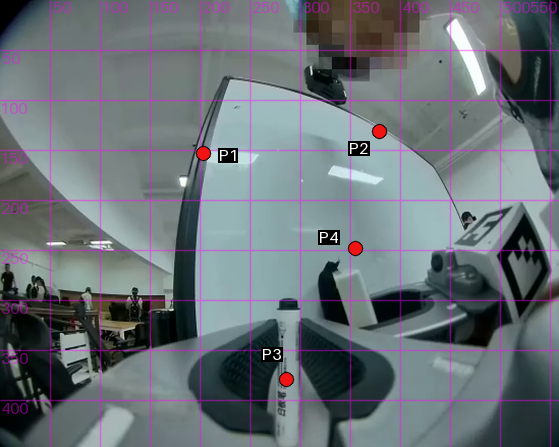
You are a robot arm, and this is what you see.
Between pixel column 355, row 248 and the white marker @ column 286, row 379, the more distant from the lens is pixel column 355, row 248.
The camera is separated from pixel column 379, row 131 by forty-eight centimetres.
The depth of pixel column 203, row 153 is eighteen centimetres.
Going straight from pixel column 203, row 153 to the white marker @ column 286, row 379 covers twenty-five centimetres.
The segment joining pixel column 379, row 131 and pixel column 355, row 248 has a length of fifty-four centimetres.
